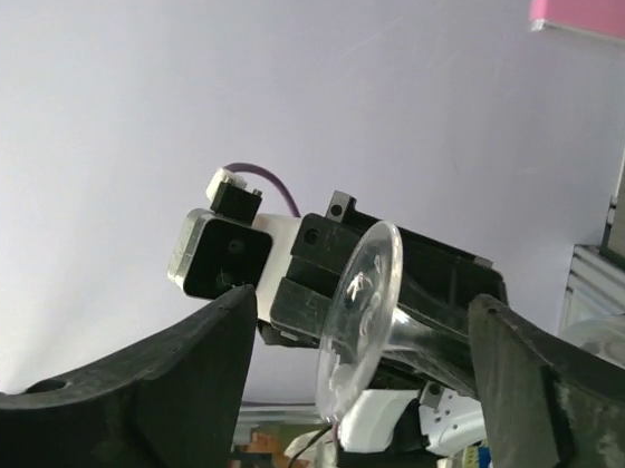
Between pixel [314, 204] and pixel [465, 103], how far is it in centimeters? Round it.
27 cm.
Between pixel [35, 193] and pixel [186, 371], which is nearer the lens?
Pixel [186, 371].
Q: distance between pixel [365, 155] and pixel [35, 193] in centimeters? Round it.
46 cm.
closer one? pixel [250, 309] / pixel [587, 152]
Pixel [250, 309].
Determine the distance from pixel [587, 152] to pixel [186, 371]. Answer in centimeters. Round it.
76 cm.
Give me the depth of pixel [314, 204]. Answer in centimeters. Round it.
72 cm.
